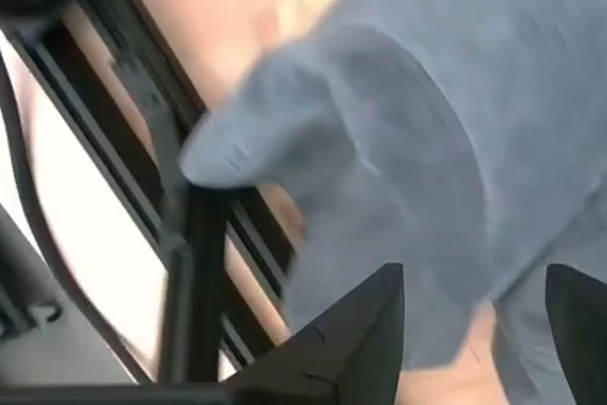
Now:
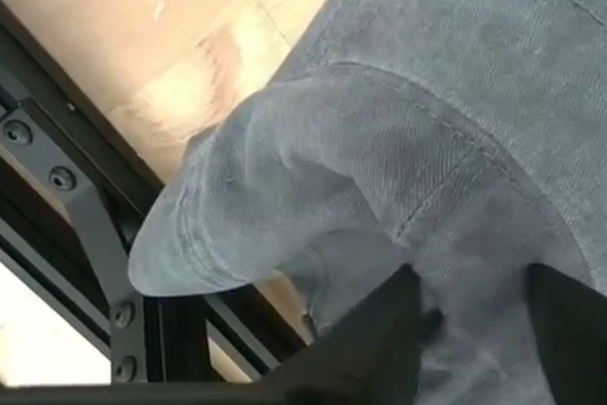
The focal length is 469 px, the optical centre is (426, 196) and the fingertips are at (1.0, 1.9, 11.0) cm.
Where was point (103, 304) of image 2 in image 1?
[158, 195]
